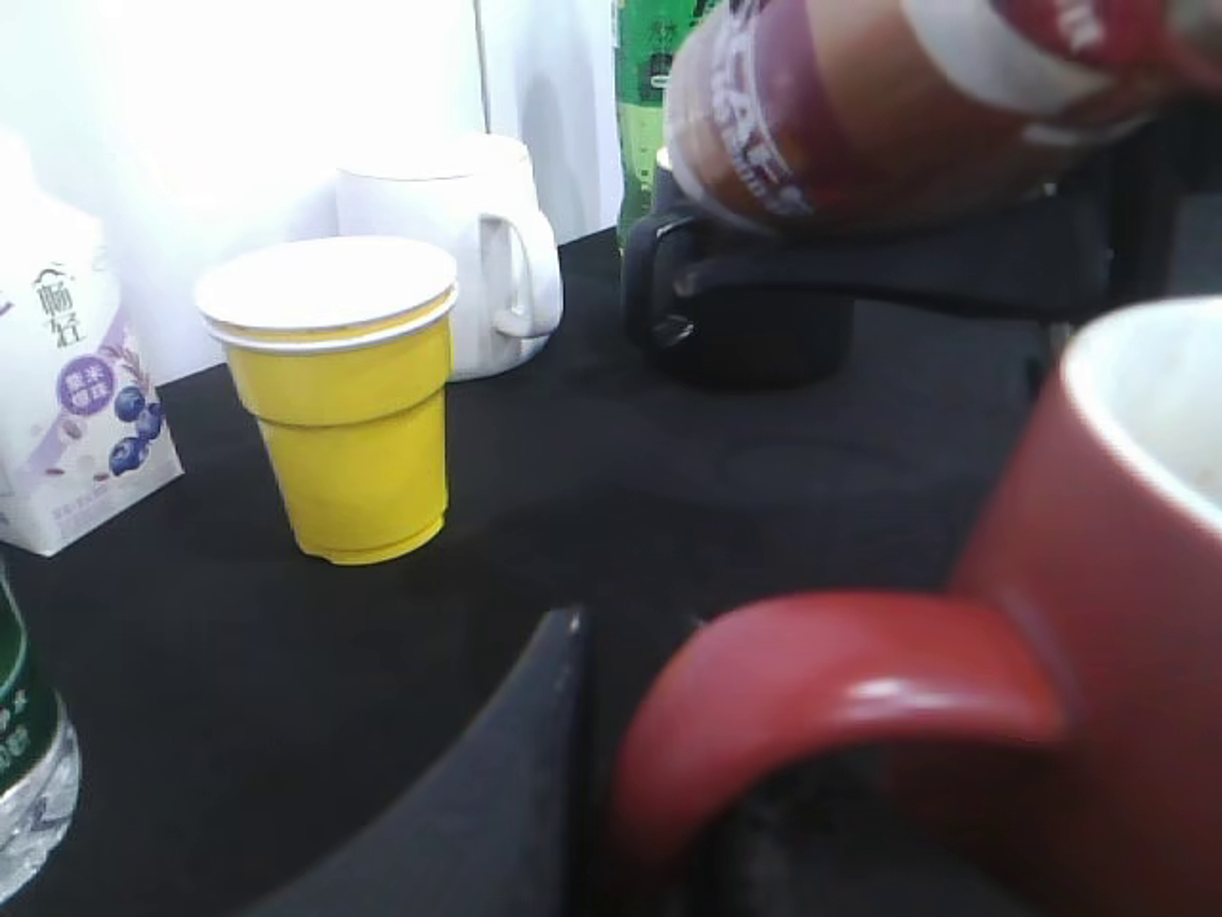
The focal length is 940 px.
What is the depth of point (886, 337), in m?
0.43
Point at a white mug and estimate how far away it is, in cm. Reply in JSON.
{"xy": [461, 195], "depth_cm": 37.3}
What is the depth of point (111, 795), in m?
0.21
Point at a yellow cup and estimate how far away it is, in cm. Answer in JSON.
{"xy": [333, 325], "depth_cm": 24.3}
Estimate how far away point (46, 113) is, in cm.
34.7
